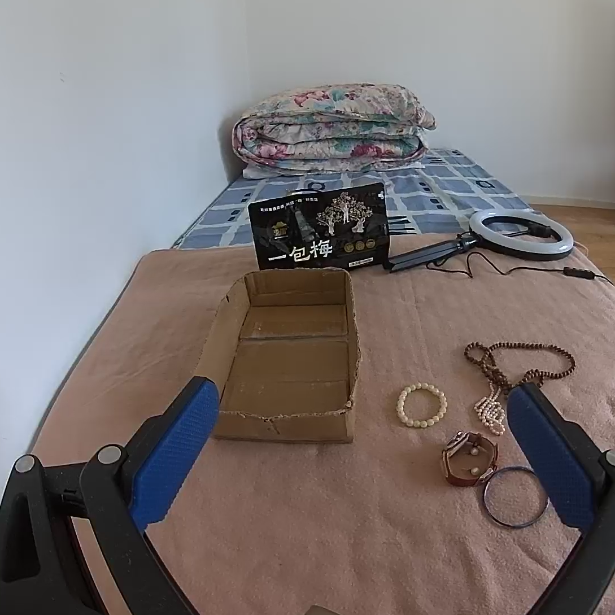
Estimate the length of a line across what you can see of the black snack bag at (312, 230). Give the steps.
Actual size ≈ 23.3 cm
Edge pixels: (253, 237), (387, 223)
Apparent size = sqrt((387 - 253)^2 + (237 - 223)^2) = 135 px
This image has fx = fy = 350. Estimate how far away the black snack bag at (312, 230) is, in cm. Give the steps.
Distance = focal length * actual size / apparent size = 350 * 23.3 / 135 = 60.4 cm
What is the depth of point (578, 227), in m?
1.606
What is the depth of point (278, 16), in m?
1.282
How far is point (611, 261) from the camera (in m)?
1.292
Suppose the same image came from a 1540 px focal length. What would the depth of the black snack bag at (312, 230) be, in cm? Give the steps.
Distance = focal length * actual size / apparent size = 1540 * 23.3 / 135 = 265.8 cm
